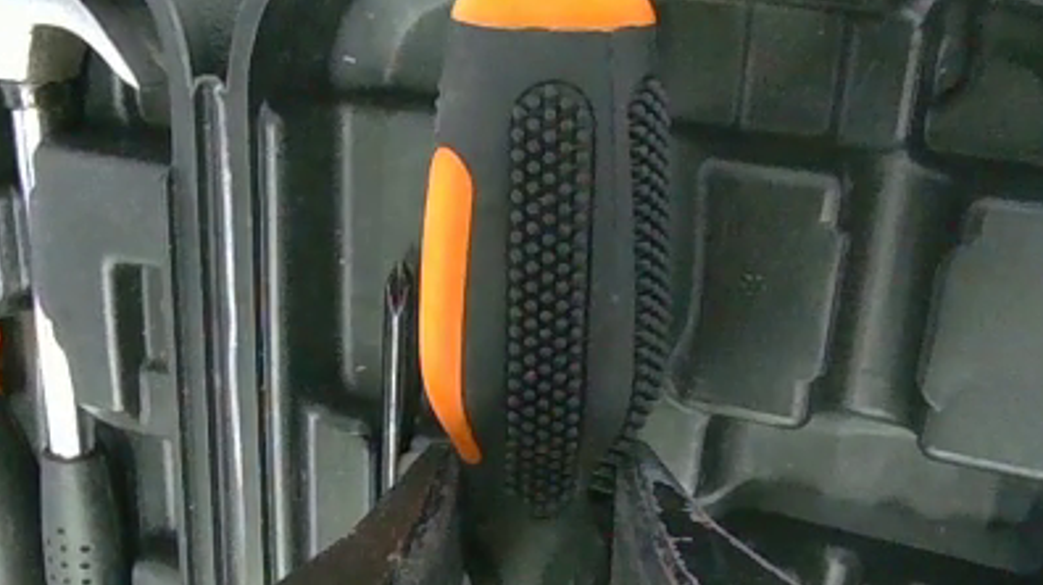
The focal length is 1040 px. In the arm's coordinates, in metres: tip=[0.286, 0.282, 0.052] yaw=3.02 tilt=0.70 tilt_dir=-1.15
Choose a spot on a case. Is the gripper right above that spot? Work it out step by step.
Case: at (946, 162)
Spot straight below the gripper: (539, 467)
Gap right in the picture ≈ 0.050 m
Gap up in the picture ≈ 0.042 m
Picture right, in the arm's axes = (cos(yaw), sin(yaw)) = (cos(3.02), sin(3.02)) = (-0.993, 0.121)
Picture up, in the arm's axes = (-sin(yaw), cos(yaw)) = (-0.121, -0.993)
Move = gap right × picture right + gap up × picture up = 0.050 × (-0.993, 0.121) + 0.042 × (-0.121, -0.993) = (-0.055, -0.036) m
New position = tip + move = (0.286, 0.282) + (-0.055, -0.036) = (0.231, 0.246) m
Length of the move = √((-0.055)² + (-0.036)²) = 0.066 m
Lined up (within 0.02 m)? 0.066 ≥ 0.02, so no
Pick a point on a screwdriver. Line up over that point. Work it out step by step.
Screwdriver: at (543, 275)
Spot straight below the gripper: (539, 467)
Gap right in the picture ≈ 0.012 m
Gap up in the picture ≈ 0.035 m
Picture right, in the arm's axes = (cos(yaw), sin(yaw)) = (cos(3.02), sin(3.02)) = (-0.993, 0.121)
Picture up, in the arm's axes = (-sin(yaw), cos(yaw)) = (-0.121, -0.993)
Move = gap right × picture right + gap up × picture up = 0.012 × (-0.993, 0.121) + 0.035 × (-0.121, -0.993) = (-0.016, -0.033) m
New position = tip + move = (0.286, 0.282) + (-0.016, -0.033) = (0.270, 0.249) m
Length of the move = √((-0.016)² + (-0.033)²) = 0.037 m
Lined up before moving (within 0.02 m)? 0.037 ≥ 0.02, so no
